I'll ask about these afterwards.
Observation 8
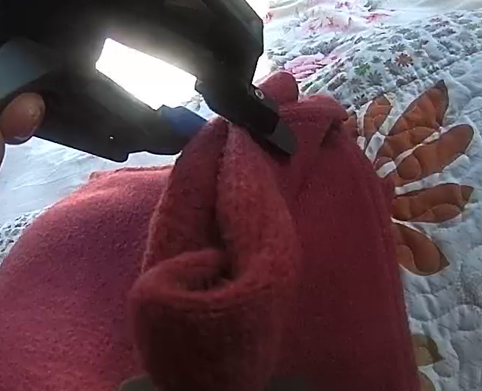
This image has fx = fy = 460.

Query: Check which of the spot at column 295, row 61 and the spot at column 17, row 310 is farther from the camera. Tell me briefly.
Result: The spot at column 295, row 61, by depth.
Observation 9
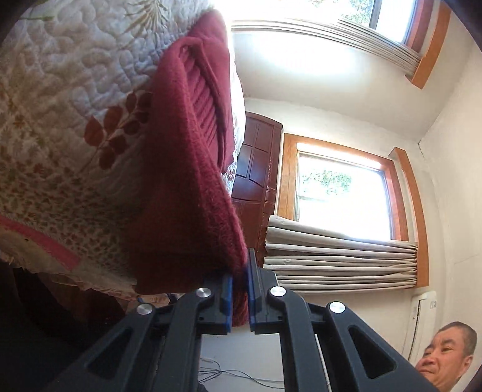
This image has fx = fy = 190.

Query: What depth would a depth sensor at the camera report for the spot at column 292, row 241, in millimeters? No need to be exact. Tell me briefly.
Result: The spot at column 292, row 241 sits about 1280 mm away.
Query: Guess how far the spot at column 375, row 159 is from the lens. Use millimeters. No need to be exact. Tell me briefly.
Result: Approximately 1760 mm.
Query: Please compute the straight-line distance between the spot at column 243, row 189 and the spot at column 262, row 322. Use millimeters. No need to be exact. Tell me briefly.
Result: Just about 1411 mm.
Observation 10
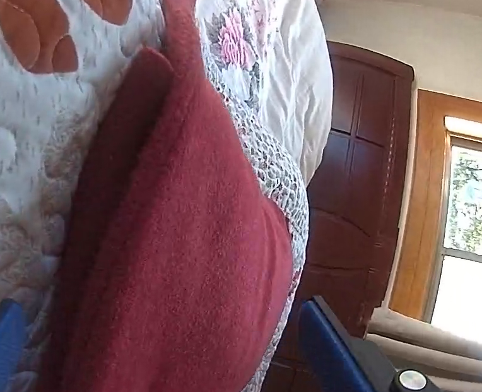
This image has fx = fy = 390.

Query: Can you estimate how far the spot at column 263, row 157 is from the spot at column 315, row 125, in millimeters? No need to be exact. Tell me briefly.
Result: It's about 688 mm.
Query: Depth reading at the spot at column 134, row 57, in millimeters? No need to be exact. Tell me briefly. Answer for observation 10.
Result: Maybe 170 mm.
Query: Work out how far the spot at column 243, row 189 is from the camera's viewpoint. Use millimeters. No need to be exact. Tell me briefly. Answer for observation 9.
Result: It's about 1468 mm away.
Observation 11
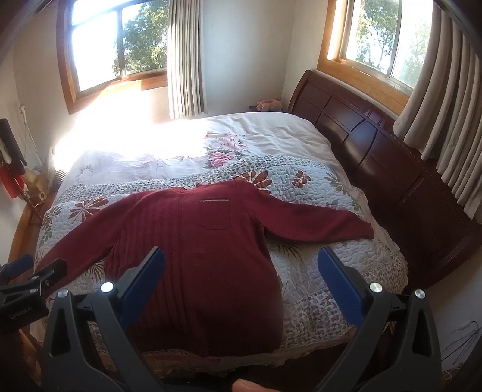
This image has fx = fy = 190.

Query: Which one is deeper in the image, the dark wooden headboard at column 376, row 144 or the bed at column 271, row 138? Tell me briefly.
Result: The more distant is the bed.
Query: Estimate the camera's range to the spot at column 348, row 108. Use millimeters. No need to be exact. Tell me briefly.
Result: It's 986 mm away.
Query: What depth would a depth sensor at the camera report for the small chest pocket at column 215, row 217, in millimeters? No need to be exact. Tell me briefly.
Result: 497 mm from the camera.
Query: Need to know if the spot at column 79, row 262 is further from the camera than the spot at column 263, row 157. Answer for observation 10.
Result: No
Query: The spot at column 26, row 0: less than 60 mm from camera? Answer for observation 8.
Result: No
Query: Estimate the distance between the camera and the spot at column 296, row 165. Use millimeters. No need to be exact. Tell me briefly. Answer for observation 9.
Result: Somewhere near 1732 mm.
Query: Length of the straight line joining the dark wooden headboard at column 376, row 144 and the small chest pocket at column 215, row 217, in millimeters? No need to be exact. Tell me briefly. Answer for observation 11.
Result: Close to 955 mm.
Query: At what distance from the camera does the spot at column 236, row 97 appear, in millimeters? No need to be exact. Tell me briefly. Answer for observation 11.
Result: Somewhere near 1892 mm.
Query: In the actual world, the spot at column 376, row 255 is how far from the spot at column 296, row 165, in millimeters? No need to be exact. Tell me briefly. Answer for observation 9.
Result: It's about 1073 mm.
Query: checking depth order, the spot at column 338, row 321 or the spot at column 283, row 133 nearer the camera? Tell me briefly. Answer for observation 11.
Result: That would be the spot at column 338, row 321.
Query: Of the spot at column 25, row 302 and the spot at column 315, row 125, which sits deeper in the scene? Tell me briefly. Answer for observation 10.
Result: That's the spot at column 315, row 125.
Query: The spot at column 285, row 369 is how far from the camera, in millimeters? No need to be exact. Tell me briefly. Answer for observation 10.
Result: Depth: 1215 mm.
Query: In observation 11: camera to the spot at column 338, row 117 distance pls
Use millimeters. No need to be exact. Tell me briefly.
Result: It's 1067 mm away.
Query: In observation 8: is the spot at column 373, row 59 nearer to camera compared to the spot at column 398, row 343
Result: No
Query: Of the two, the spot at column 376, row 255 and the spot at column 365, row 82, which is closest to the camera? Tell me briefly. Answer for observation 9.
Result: The spot at column 376, row 255 is in front.
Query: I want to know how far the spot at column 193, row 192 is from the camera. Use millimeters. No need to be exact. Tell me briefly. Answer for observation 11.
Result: Looks like 564 mm.
